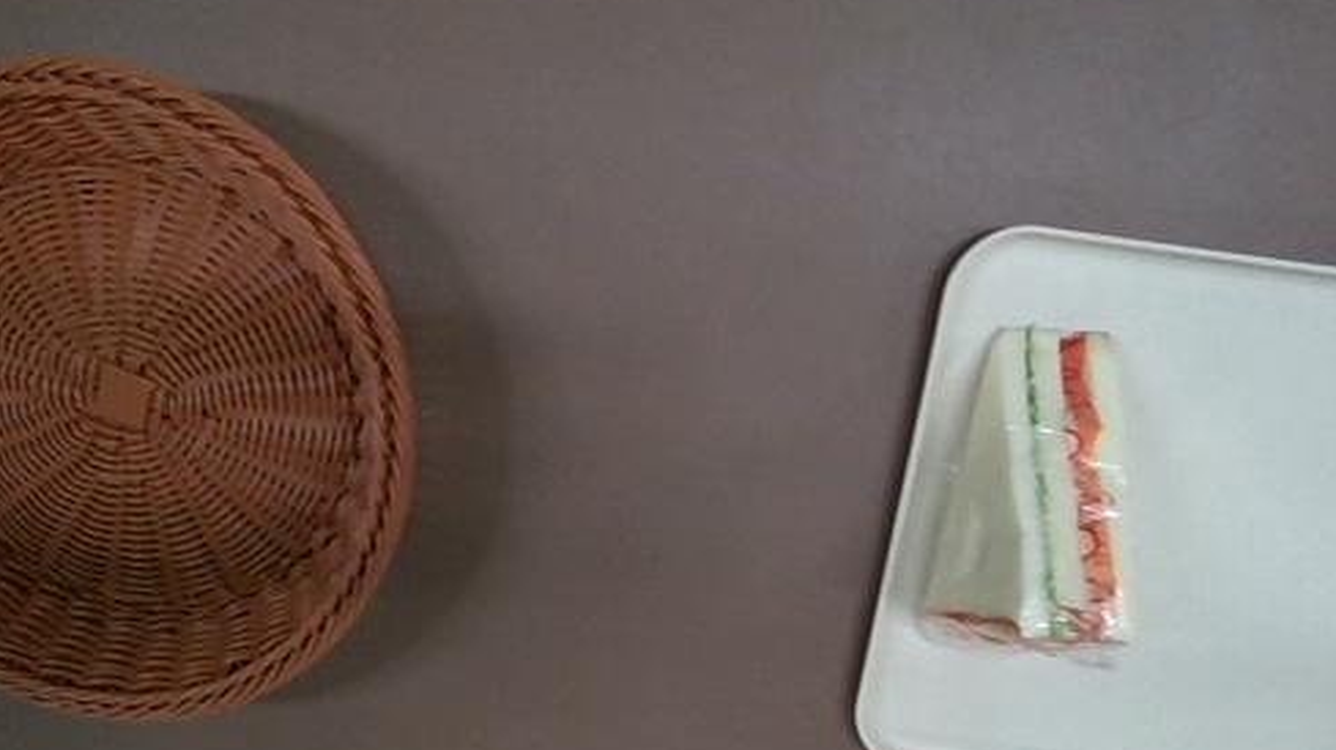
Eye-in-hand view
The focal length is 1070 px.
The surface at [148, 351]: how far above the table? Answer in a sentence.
It's 1.8 centimeters up.
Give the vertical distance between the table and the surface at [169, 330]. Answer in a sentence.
It's 1.7 centimeters up.
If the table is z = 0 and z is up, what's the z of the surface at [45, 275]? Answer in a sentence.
Its height is 1.7 centimeters.
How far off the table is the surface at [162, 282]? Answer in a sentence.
It's 1.7 centimeters up.
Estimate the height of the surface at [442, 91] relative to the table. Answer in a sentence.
Its height is 0.0 centimeters.
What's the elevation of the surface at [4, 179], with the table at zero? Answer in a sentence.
Its height is 1.6 centimeters.
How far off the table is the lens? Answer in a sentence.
It's 49.0 centimeters up.
